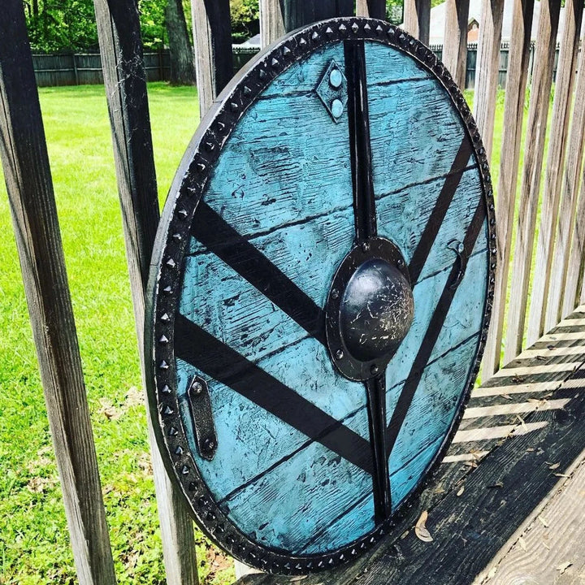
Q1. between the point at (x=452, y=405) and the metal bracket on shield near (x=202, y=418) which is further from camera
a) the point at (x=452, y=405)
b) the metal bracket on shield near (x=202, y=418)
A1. a

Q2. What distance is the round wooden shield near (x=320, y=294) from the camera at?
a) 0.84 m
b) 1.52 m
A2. b

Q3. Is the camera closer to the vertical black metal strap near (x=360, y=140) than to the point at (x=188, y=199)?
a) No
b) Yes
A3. a

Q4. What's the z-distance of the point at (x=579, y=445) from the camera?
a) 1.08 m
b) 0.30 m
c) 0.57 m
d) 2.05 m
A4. d

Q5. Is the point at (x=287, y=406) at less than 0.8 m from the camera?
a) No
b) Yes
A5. a

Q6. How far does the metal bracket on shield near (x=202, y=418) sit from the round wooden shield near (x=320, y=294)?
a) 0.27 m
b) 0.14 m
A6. a

